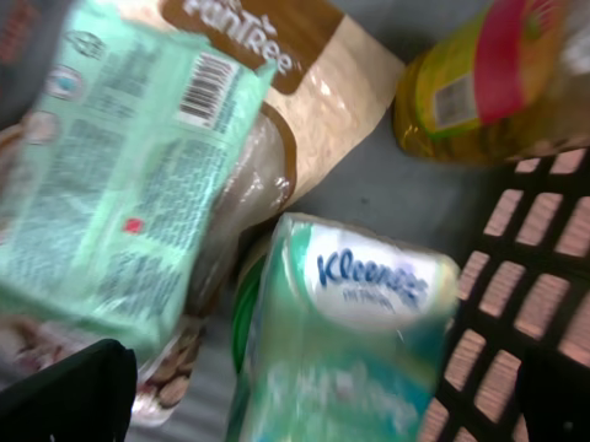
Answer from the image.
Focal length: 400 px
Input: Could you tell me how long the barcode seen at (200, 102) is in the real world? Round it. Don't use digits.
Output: three centimetres
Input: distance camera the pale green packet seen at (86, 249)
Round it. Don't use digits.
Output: fourteen centimetres
